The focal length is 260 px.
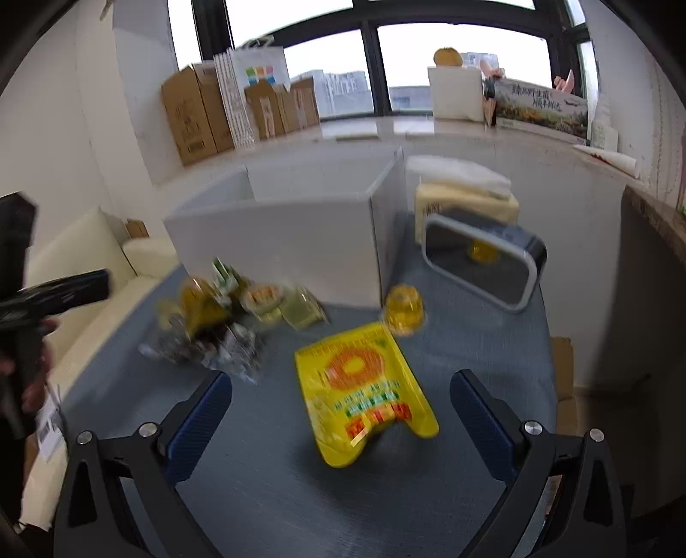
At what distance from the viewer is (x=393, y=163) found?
0.841 feet

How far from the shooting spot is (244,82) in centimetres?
65.7

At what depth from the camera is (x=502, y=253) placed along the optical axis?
20.6 centimetres

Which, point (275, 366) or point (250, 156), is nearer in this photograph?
point (275, 366)

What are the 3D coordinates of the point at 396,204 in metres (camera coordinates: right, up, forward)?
(0.067, 0.106, 0.288)

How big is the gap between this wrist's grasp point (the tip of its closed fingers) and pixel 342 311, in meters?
0.142

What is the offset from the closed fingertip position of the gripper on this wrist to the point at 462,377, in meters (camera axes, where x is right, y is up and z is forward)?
(0.050, 0.003, -0.033)

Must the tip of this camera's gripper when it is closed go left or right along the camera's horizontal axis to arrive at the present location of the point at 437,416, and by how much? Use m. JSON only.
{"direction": "right", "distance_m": 0.071}

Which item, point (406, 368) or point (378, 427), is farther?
point (406, 368)

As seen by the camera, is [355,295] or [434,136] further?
[434,136]

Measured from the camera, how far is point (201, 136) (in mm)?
729

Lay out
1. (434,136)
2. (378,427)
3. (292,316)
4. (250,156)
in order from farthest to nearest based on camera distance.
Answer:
(250,156)
(434,136)
(292,316)
(378,427)

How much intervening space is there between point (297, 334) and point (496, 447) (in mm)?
214

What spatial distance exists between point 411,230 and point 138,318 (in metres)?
0.442

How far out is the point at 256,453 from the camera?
0.169 metres

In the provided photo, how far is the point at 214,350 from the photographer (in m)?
0.251

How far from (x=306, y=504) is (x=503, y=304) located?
24.7 centimetres

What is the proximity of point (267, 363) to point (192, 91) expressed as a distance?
0.958 meters

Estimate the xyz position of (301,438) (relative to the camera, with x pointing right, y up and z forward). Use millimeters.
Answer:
(-27, -105, 176)

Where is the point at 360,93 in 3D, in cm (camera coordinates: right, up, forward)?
(8.8, 80.0, 81.2)

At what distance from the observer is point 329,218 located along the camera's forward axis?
209mm

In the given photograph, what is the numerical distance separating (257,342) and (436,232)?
218mm

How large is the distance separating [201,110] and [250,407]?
3.117 feet

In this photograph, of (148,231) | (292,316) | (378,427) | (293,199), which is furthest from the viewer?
(148,231)

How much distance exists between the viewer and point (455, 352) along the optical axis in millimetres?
208

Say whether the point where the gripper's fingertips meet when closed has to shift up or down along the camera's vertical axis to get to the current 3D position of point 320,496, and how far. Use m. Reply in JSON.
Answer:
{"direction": "down", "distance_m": 0.097}

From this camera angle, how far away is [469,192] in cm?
26.6
